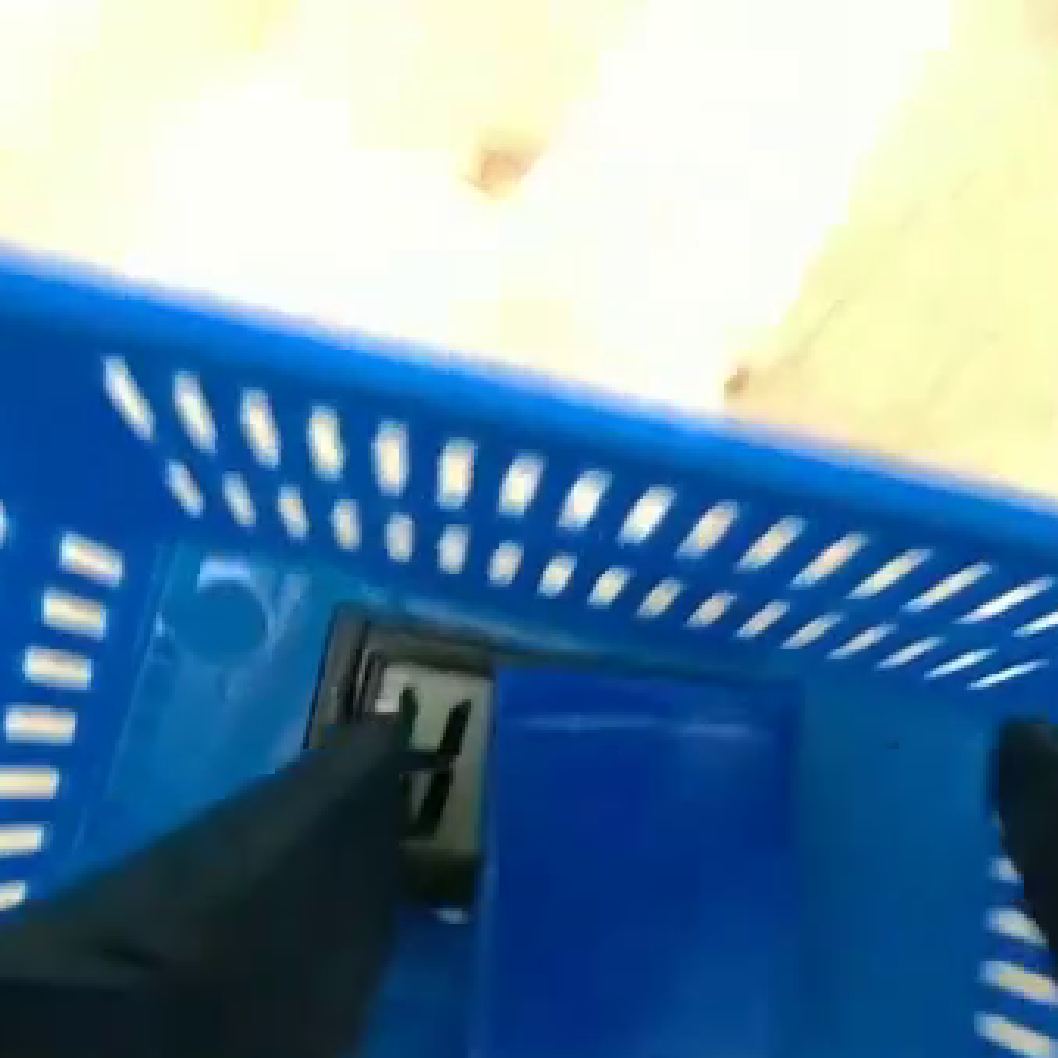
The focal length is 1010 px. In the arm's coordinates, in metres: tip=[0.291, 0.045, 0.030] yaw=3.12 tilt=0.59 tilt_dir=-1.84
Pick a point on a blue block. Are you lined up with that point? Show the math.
Blue block: pixel (650, 906)
Going straight down, the gripper lands at: (649, 755)
Error right in the picture ≈ 0.000 m
Error up in the picture ≈ -0.019 m
Picture right, in the arm's axes = (cos(yaw), sin(yaw)) = (cos(3.12), sin(3.12)) = (-1.000, 0.022)
Picture up, in the arm's axes = (-sin(yaw), cos(yaw)) = (-0.022, -1.000)
Move = error right * picture right + error up * picture up = 0.000 * (-1.000, 0.022) + (-0.019) * (-0.022, -1.000) = (0.000, 0.019) m
Target = tip + move = (0.291, 0.045) + (0.000, 0.019) = (0.291, 0.064) m
Distance to move = sqrt(0.000^2 + 0.019^2) = 0.019 m
Lined up (within 0.02 m)? 0.019 < 0.02, so yes
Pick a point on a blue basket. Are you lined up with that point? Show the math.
Blue basket: pixel (7, 563)
Going straight down, the gripper lands at: (649, 755)
Error right in the picture ≈ -0.077 m
Error up in the picture ≈ 0.021 m
Picture right, in the arm's axes = (cos(yaw), sin(yaw)) = (cos(3.12), sin(3.12)) = (-1.000, 0.022)
Picture up, in the arm's axes = (-sin(yaw), cos(yaw)) = (-0.022, -1.000)
Move = error right * picture right + error up * picture up = -0.077 * (-1.000, 0.022) + 0.021 * (-0.022, -1.000) = (0.077, -0.023) m
Target = tip + move = (0.291, 0.045) + (0.077, -0.023) = (0.368, 0.022) m
Distance to move = sqrt(0.077^2 + (-0.023)^2) = 0.080 m
Lined up (within 0.02 m)? 0.080 >= 0.02, so no
